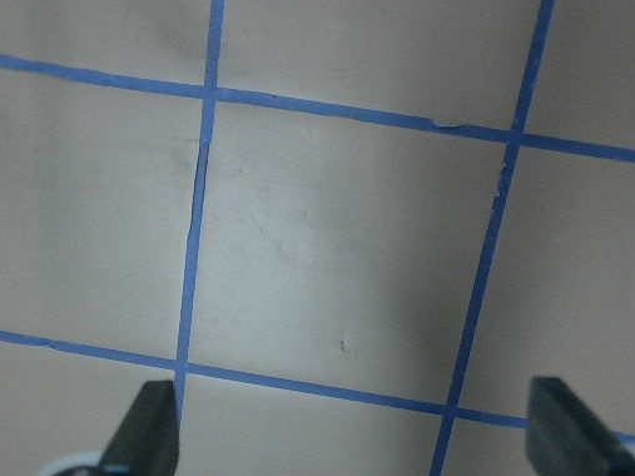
Operator: What distance separates the spot at pixel (594, 165) from the camera in cm? A rough figure will do.
Robot: 45 cm.
Operator: What is the distance between the camera and the spot at pixel (152, 117) in cm? A rough figure will do.
Robot: 46 cm.
Operator: Let me know the depth of the spot at pixel (402, 279). I need it in cm. A rough figure will do.
Robot: 48 cm.
Operator: How far from the camera would you say the spot at pixel (378, 442) is in cm? A rough figure will do.
Robot: 52 cm.
Operator: Estimate the distance from the camera to the spot at pixel (370, 46). I need it in cm. A rough figure will do.
Robot: 44 cm.
Operator: What distance is the spot at pixel (590, 252) from the camera at in cm? A rough figure will do.
Robot: 47 cm.
